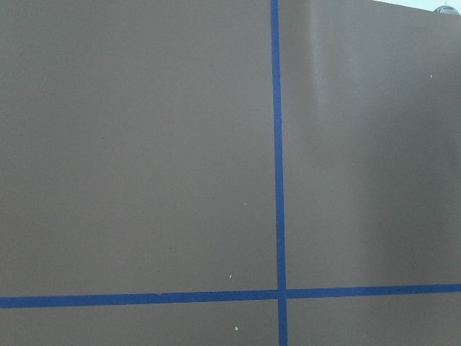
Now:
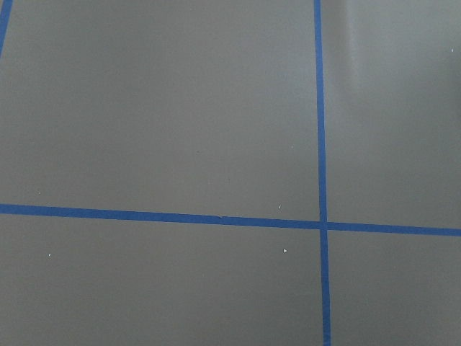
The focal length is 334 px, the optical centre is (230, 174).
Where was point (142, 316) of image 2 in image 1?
out of view
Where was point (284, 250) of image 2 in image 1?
[236, 328]
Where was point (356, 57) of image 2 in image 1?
[321, 91]
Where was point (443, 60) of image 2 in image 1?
[420, 88]
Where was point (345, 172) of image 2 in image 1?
[307, 229]
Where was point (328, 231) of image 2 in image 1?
[288, 301]
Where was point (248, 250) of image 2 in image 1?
[192, 331]
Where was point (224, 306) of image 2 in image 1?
out of view
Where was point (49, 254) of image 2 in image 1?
out of view
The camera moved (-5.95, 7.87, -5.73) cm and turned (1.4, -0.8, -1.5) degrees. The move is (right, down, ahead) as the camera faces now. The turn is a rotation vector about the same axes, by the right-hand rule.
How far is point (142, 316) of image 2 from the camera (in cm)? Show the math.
Same point in image 1: out of view, so can't triangulate
Depth by eye: about 35.9 cm
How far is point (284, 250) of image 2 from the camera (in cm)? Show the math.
Same point in image 1: (236, 328)
Lens distortion: small
Without the rotation = (236, 328) rotated by (-1.4, 0.8, 1.5) degrees = (237, 338)
Disparity in y = 338 - 250 = 88 px
Pixels from centre = 338 - 174 = 164 px
Depth = (focal length * move down - pixels from centre * move ahead) / disparity = (334 * 7.87 - 164 * (-5.73)) / 88 = (2628.58 - (-939.72)) / 88 = 3568.3 / 88 = 40.5 cm
